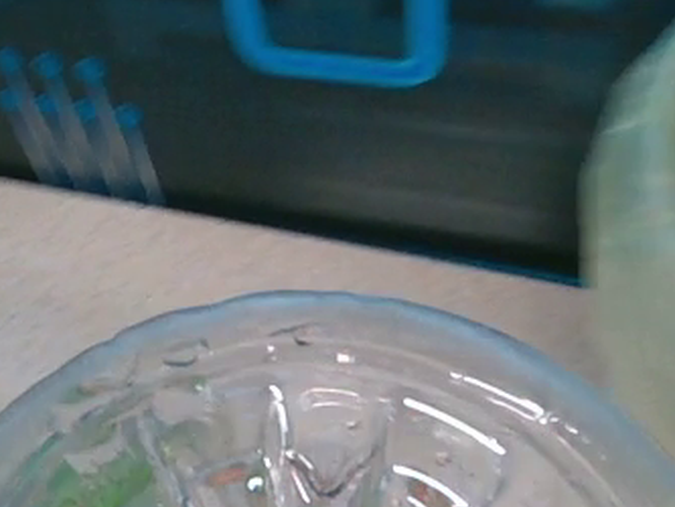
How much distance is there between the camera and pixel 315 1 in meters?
0.478

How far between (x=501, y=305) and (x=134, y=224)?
0.301 m

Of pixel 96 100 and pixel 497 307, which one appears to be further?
pixel 96 100

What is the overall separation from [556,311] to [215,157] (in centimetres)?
27.4

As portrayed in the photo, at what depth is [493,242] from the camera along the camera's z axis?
0.581m

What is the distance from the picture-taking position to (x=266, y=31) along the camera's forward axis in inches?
19.89

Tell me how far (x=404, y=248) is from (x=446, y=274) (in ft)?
0.147

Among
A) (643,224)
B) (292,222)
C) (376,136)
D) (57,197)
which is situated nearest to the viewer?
(643,224)

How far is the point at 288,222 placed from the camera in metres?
0.635

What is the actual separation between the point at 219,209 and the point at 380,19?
0.781 feet

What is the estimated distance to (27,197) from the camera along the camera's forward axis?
2.242 ft

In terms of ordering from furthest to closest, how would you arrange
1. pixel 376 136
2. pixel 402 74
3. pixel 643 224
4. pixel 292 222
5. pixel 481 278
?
pixel 292 222 → pixel 481 278 → pixel 376 136 → pixel 402 74 → pixel 643 224

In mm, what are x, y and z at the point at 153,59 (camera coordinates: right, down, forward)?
(-127, -133, 553)

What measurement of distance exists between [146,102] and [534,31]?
284 mm

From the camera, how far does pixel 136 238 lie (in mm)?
639

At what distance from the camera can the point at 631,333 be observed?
0.237 metres

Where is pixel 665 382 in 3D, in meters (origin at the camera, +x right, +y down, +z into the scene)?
(0.092, 0.036, 0.222)

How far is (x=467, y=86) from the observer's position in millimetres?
488

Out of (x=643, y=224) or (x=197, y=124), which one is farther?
(x=197, y=124)

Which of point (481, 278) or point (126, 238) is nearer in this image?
point (481, 278)

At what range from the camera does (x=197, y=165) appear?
620 millimetres

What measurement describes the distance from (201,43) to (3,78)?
19.1 cm

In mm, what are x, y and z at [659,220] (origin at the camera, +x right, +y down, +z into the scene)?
(88, -9, 222)
